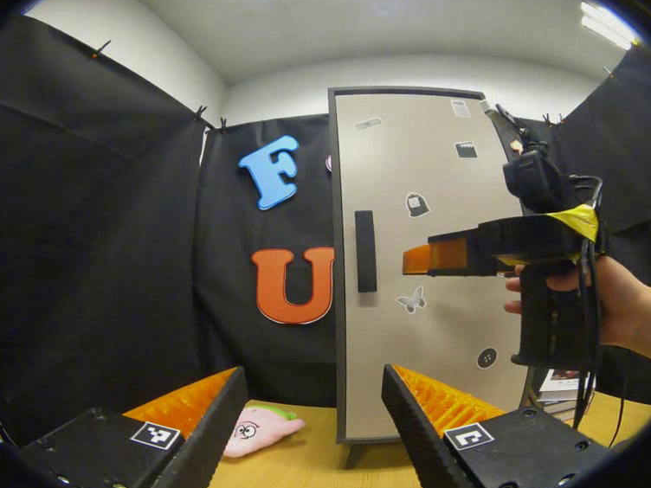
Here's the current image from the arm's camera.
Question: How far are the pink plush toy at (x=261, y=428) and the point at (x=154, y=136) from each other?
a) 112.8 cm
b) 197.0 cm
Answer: a

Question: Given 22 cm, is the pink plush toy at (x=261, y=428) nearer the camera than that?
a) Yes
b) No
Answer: b

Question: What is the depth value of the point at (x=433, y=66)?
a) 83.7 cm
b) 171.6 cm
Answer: b

